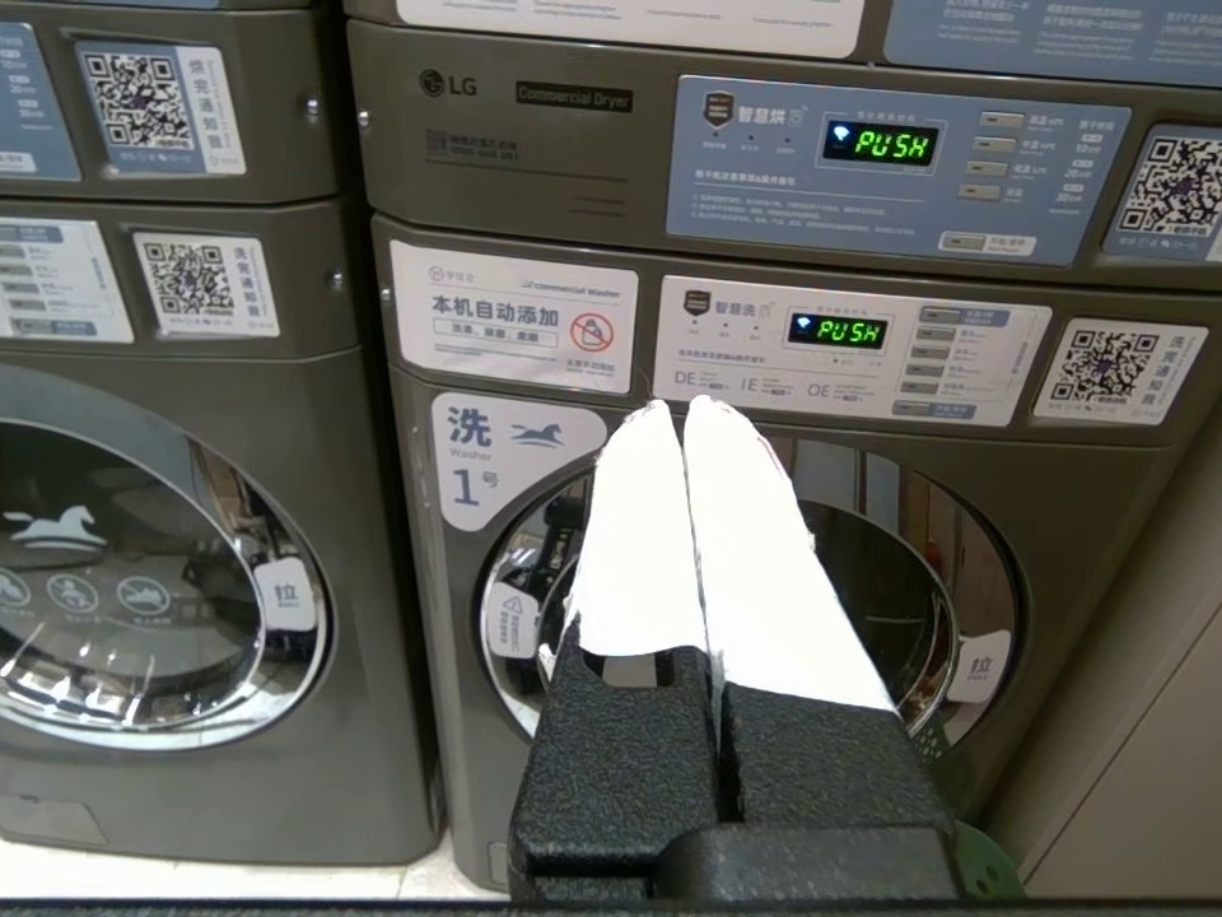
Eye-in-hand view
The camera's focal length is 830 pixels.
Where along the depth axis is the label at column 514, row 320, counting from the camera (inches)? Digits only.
25.3
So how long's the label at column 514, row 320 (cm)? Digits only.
18.9
